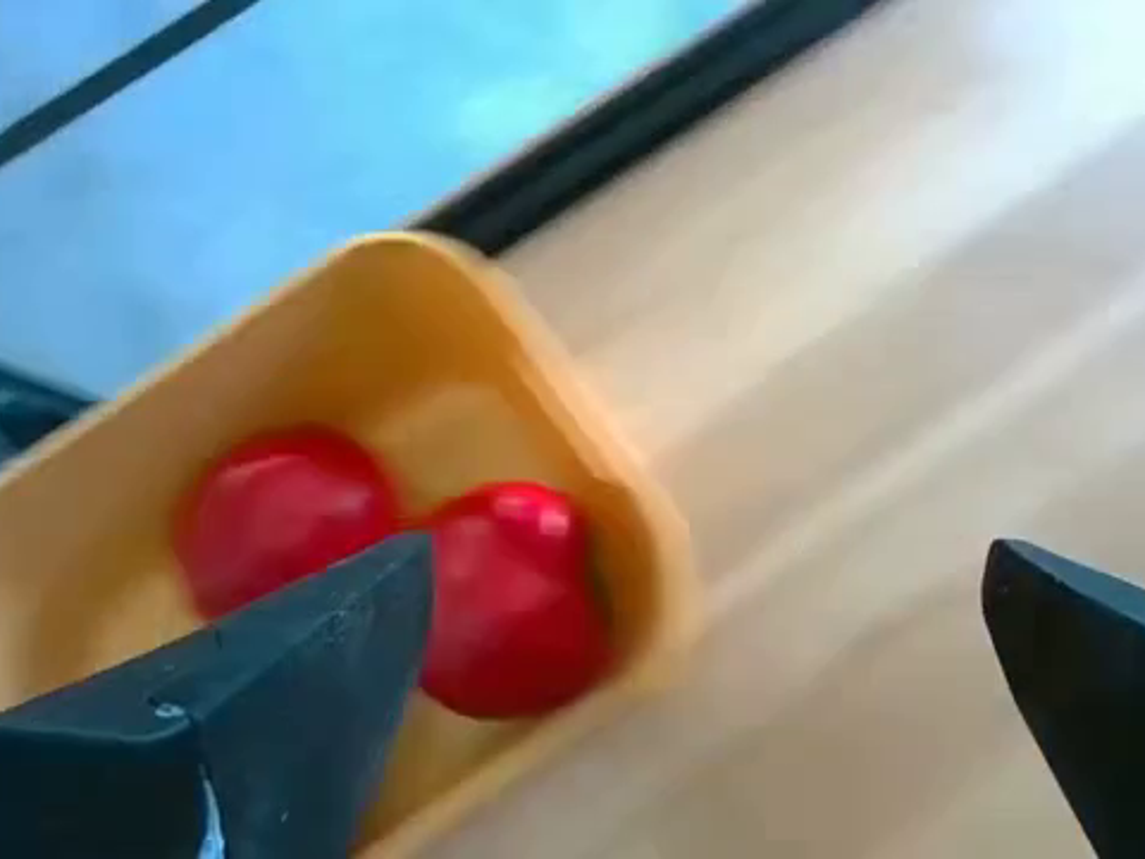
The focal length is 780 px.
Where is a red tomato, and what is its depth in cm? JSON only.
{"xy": [292, 502], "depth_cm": 21.9}
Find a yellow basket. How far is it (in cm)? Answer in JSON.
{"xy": [399, 349], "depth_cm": 24.3}
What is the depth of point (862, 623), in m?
0.249
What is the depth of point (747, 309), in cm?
27.7
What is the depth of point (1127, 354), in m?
0.258
